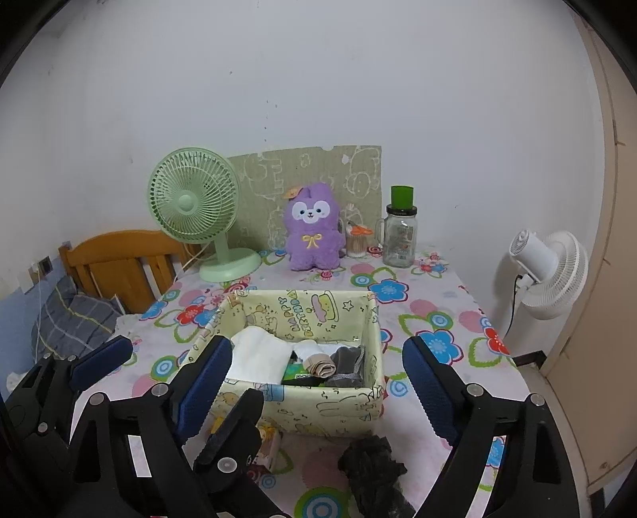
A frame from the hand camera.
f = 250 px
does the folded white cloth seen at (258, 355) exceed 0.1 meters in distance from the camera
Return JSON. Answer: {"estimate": true}
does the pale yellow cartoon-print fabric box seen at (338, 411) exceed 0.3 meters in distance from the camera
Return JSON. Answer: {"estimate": false}
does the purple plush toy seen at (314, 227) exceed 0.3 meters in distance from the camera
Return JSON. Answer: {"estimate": true}
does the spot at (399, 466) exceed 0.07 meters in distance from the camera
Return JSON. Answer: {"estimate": true}
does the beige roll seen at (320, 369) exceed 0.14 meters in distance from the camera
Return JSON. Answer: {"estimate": true}
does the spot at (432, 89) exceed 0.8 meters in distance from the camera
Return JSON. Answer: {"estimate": false}
